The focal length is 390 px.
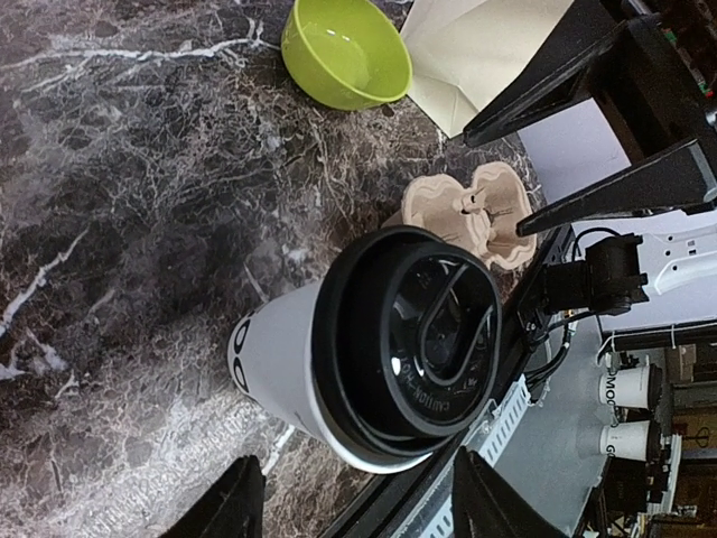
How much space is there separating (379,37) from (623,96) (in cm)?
22.1

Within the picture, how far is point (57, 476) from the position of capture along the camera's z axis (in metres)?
0.137

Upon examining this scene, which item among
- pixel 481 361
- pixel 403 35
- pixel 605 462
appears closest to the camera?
pixel 481 361

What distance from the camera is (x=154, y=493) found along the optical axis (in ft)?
0.550

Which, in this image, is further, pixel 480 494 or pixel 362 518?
pixel 362 518

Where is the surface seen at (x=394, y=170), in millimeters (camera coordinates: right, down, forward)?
(40, -87, 327)

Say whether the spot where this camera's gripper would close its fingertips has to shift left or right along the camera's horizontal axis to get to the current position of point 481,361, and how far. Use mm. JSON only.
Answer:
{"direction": "right", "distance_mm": 49}

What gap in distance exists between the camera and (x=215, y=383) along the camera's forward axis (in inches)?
8.03

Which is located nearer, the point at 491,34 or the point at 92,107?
the point at 92,107

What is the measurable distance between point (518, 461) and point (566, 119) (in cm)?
51.4

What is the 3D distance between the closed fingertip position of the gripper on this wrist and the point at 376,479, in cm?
20.0

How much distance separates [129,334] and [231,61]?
0.197 metres

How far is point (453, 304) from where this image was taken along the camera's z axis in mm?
145

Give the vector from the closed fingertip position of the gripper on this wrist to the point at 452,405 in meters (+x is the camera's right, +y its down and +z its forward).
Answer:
(0.034, -0.006, 0.036)

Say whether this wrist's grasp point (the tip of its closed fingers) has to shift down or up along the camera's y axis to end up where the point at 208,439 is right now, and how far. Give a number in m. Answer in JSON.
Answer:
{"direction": "down", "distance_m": 0.042}

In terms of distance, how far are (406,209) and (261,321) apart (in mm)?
130

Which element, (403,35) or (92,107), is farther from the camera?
(403,35)

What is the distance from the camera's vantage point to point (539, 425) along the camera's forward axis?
16.94 inches

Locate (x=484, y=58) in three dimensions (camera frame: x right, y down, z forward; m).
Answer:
(0.121, -0.190, 0.295)

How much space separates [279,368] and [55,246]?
137 mm

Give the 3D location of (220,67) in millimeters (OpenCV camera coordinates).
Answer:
(-91, -142, 234)

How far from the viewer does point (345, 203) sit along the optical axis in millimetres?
285

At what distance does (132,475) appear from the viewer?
163 millimetres

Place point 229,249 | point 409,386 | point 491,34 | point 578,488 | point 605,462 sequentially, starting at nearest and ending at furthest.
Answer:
1. point 409,386
2. point 229,249
3. point 491,34
4. point 578,488
5. point 605,462

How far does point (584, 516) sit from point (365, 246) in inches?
30.06

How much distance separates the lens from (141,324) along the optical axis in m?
0.184

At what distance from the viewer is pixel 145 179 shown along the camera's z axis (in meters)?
0.195
